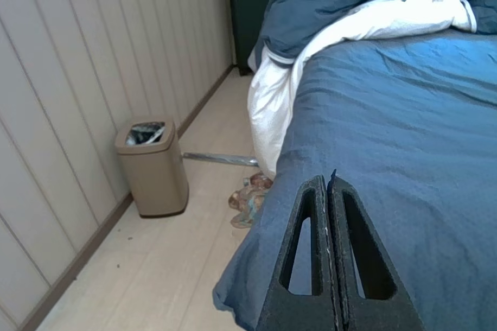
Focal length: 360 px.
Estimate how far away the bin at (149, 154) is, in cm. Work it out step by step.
Real span ≈ 29.8 cm
Endpoints: (140, 117), (164, 216)
Span in the image = √((164 - 140)² + (216 - 117)²) = 102 px
Distance = focal length × real span / span in the image = 360 × 29.8 / 102 = 105.2 cm
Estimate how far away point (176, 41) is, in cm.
133.8
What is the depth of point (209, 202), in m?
1.102
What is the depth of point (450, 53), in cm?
76.8
